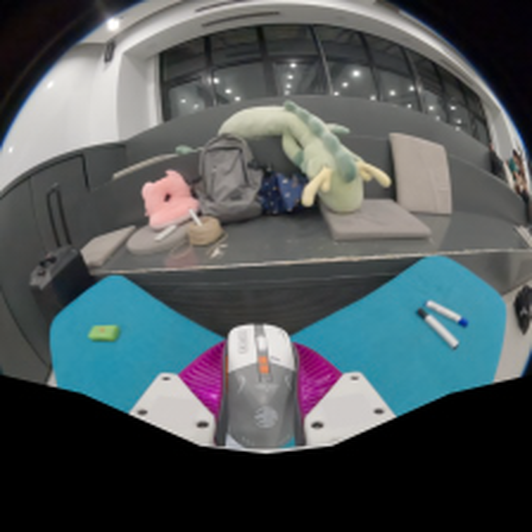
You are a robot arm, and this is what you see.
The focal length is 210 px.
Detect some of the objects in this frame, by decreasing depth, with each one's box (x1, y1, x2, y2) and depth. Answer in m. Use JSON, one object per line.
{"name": "pink plush pillow", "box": [142, 171, 200, 230], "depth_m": 1.048}
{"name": "dark blue patterned bag", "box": [259, 171, 309, 214], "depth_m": 0.939}
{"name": "gray backpack", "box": [195, 133, 264, 223], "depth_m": 0.919}
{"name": "gray seat cushion", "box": [81, 226, 135, 268], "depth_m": 0.904}
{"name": "gray seat cushion", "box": [126, 226, 188, 254], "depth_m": 0.876}
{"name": "gray seat cushion", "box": [390, 133, 454, 214], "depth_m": 0.847}
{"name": "gray seat cushion", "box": [321, 200, 432, 240], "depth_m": 0.778}
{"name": "green dragon plush toy", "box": [218, 102, 392, 214], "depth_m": 0.724}
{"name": "green eraser", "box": [88, 325, 119, 342], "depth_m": 0.386}

